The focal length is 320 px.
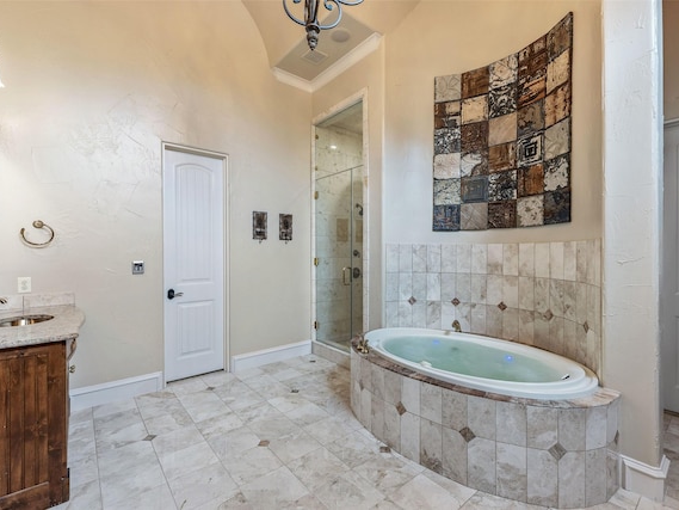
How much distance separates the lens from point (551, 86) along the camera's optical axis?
91.9 inches

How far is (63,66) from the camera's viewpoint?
2507mm

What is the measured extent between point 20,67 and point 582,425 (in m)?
4.27

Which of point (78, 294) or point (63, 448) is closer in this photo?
point (63, 448)

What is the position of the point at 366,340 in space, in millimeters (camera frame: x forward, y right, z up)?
(2633, 222, -699)

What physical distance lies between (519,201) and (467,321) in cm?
113

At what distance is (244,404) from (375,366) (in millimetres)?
1241

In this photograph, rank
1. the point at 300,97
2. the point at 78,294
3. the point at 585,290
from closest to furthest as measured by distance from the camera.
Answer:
1. the point at 585,290
2. the point at 78,294
3. the point at 300,97

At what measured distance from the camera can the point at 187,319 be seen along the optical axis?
3.19 meters

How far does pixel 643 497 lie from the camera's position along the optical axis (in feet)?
5.48

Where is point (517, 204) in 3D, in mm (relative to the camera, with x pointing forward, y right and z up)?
(2596, 1419, 401)

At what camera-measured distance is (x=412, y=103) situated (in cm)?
315

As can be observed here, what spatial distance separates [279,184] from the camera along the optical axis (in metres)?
3.73

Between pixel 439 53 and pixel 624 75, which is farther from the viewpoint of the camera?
pixel 439 53

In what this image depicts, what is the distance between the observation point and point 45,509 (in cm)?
158

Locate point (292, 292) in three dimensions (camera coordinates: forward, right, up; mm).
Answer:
(3860, -558, -442)

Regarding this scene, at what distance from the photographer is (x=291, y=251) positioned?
384cm

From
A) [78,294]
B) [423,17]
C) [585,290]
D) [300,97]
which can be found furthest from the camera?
[300,97]

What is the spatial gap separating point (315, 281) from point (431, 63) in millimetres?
2610

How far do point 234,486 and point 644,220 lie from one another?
2.60 metres

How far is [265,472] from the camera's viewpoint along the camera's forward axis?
187 centimetres

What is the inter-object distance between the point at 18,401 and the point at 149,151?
2.13m

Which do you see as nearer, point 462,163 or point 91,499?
point 91,499
